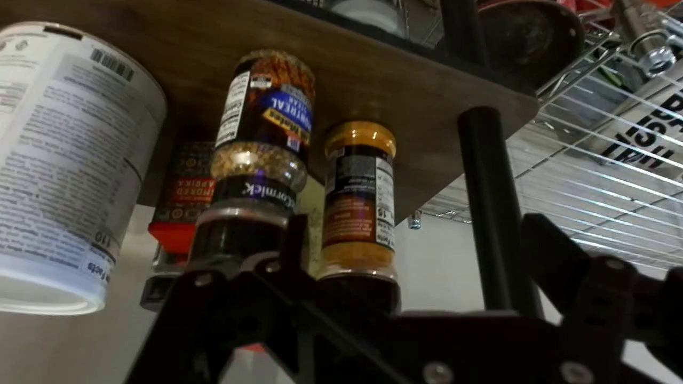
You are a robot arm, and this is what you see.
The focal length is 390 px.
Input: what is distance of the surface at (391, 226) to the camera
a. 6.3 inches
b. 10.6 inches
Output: b.
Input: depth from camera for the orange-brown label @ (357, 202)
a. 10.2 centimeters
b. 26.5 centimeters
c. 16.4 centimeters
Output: b.
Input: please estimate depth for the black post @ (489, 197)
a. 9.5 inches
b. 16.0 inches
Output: a.
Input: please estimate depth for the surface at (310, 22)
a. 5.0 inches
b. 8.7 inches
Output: b.
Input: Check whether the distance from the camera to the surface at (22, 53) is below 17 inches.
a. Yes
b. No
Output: a.
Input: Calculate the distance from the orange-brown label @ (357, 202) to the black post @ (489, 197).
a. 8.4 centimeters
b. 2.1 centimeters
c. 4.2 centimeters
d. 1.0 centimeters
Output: a.
